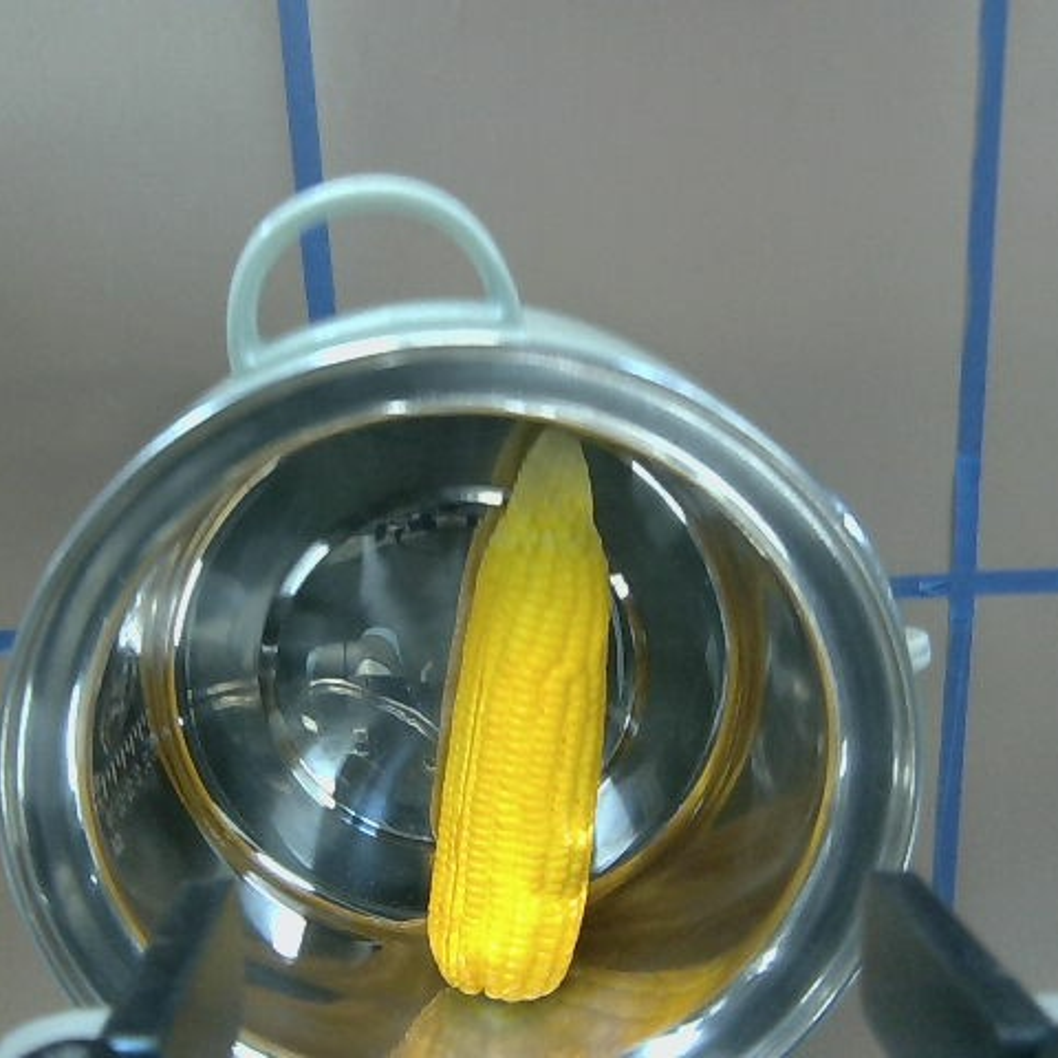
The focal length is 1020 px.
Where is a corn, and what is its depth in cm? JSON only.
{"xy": [523, 732], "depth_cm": 30.1}
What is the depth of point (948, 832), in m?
0.42
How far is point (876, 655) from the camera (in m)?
0.26
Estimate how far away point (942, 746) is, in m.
0.41
